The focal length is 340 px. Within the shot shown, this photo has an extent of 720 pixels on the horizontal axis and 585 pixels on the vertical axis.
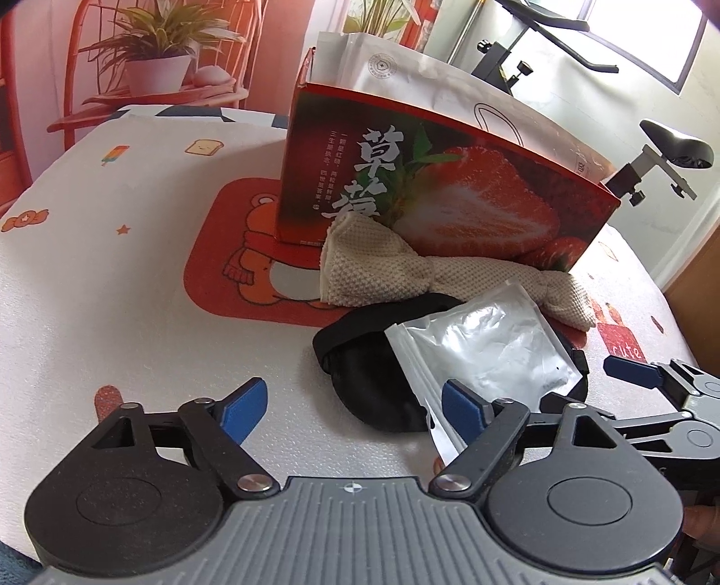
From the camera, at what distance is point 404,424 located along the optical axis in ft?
0.589

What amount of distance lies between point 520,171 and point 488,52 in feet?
3.308

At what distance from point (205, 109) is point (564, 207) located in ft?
1.694

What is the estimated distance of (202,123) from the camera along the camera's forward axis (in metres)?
0.389

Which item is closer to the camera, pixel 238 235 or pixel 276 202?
pixel 238 235

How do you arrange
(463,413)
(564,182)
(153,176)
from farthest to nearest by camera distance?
(153,176), (564,182), (463,413)

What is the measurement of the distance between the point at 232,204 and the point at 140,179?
4.52 inches

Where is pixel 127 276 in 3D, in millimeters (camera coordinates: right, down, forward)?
(-164, -20, 203)

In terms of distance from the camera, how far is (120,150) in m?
0.304

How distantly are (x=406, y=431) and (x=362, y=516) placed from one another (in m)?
0.138

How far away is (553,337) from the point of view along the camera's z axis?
0.243 m

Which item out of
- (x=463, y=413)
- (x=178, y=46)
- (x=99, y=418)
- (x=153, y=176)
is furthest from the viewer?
(x=178, y=46)

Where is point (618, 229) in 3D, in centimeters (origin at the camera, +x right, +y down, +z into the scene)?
(95.0, -27.0, 90.7)

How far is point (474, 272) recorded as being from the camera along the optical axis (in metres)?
0.255

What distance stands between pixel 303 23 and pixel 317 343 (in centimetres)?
74.9

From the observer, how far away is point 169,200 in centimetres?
26.6

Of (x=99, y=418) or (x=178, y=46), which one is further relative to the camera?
(x=178, y=46)

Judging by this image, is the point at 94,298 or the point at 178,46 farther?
the point at 178,46

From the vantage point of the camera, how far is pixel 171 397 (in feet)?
0.538

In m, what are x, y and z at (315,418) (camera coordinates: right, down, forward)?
(-0.022, 0.064, 0.181)

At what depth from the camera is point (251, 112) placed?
0.454m

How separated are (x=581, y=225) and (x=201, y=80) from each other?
733 mm

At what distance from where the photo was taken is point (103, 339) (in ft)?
0.555
